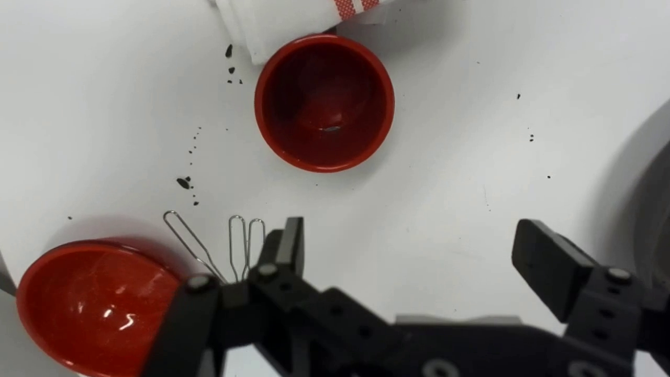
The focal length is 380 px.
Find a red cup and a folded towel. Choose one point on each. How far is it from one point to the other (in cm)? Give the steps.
Red cup: pixel (324, 103), depth: about 32.6 cm
Folded towel: pixel (282, 23), depth: about 24.7 cm
Difference in the image plane: about 4.2 cm
Depth difference = 32.6 - 24.7 = 7.9 cm
Distance = sqrt(difference in the image plane^2 + depth difference^2) = sqrt(4.2^2 + 7.9^2) = 8.9 cm
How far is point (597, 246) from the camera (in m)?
0.39
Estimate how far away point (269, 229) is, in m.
0.38
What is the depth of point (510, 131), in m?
0.34
